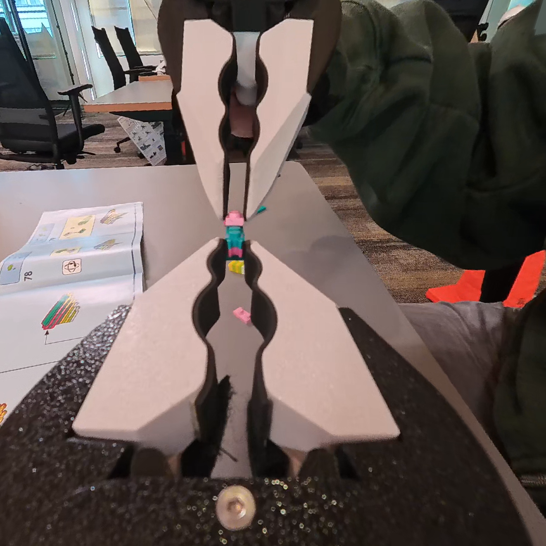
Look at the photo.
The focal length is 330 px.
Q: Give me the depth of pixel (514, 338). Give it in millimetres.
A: 320 mm
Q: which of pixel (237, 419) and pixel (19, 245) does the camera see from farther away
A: pixel (19, 245)
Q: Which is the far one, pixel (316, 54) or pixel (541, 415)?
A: pixel (541, 415)
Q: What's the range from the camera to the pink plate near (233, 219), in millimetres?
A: 147 mm
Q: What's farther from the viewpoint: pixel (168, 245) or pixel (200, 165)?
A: pixel (168, 245)
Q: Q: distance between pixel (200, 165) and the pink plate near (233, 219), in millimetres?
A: 33 mm
